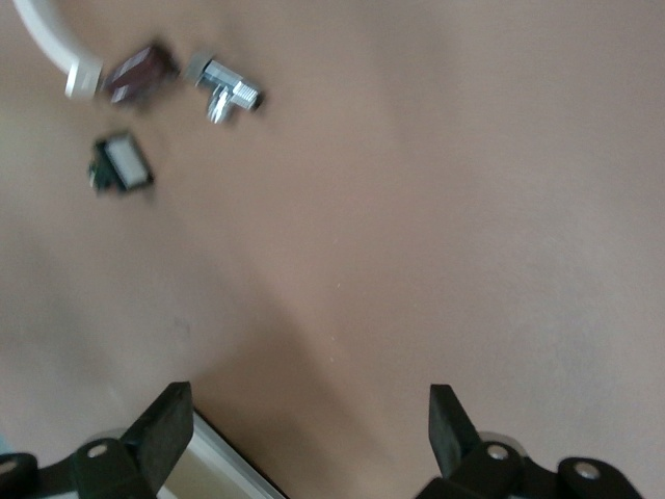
Query: Where in the image can you see a metal fitting?
Result: x=224, y=88
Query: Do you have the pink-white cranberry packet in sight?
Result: Nope.
